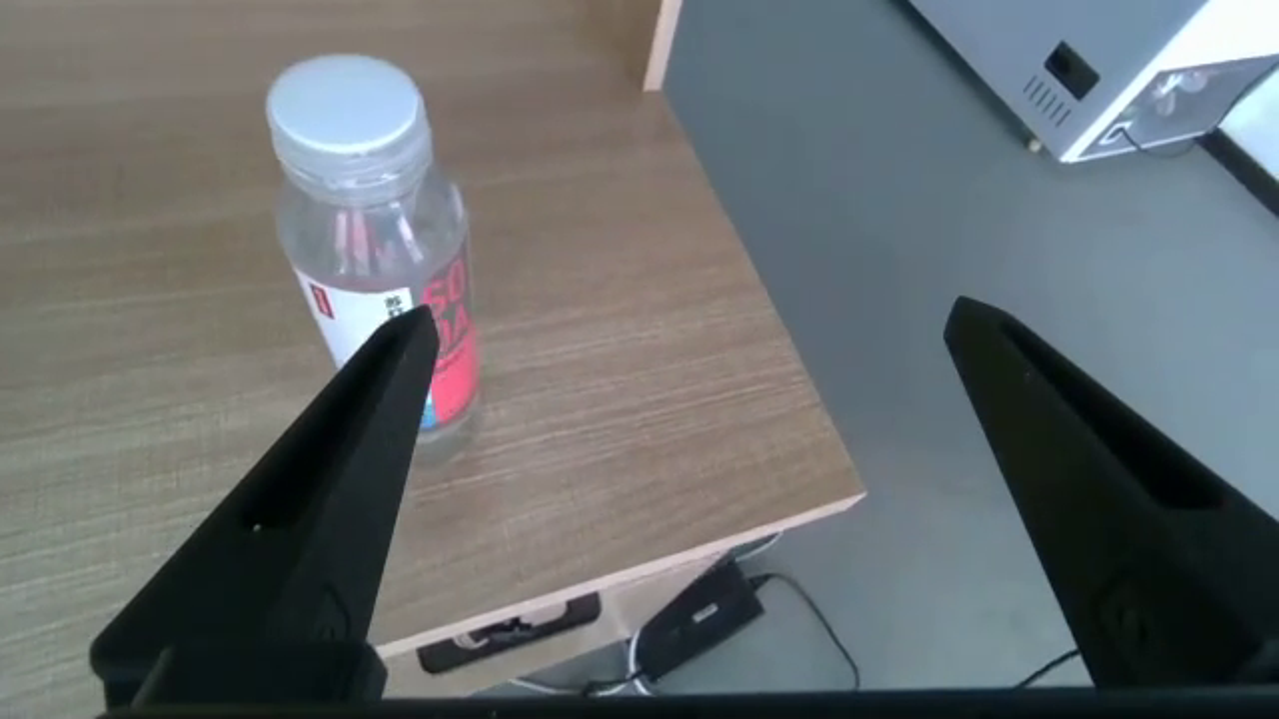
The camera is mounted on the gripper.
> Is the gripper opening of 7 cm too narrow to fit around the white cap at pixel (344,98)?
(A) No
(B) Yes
(A) No
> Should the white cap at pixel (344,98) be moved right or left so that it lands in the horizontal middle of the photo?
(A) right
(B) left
(A) right
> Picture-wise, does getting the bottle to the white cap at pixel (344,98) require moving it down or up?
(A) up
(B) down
(A) up
